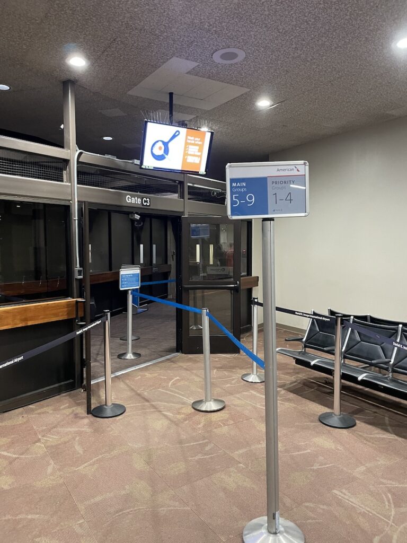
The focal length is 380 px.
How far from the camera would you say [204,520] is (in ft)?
7.18

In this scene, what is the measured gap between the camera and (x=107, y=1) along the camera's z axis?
2670 mm

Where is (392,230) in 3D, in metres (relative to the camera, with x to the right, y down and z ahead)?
(2.72, -0.58, 5.45)

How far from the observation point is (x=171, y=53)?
11.3 feet

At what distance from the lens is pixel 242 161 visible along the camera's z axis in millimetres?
8188

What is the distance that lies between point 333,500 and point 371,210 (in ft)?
14.5

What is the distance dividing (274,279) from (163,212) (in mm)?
3517

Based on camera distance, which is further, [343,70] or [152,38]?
[343,70]

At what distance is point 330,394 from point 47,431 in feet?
9.22

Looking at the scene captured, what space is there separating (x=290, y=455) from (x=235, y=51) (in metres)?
3.44

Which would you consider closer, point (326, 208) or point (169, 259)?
point (326, 208)

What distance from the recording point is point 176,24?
2969 millimetres

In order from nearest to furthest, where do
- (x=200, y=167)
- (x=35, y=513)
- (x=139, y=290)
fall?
1. (x=35, y=513)
2. (x=200, y=167)
3. (x=139, y=290)

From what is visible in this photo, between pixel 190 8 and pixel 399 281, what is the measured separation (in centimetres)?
441

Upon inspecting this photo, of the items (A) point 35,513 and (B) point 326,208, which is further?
(B) point 326,208

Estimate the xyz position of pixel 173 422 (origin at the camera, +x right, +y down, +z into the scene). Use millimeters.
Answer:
(-270, 1360, 3414)

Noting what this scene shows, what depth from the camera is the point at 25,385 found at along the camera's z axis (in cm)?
381

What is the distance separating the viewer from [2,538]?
2.07m

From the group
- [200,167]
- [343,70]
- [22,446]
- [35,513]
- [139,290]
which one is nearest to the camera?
[35,513]

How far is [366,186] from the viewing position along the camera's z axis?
5734 mm

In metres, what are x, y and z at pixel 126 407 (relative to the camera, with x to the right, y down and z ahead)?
(-0.75, 1.34, 3.72)

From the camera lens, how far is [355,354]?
4008 millimetres

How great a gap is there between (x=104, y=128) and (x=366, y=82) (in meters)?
3.60
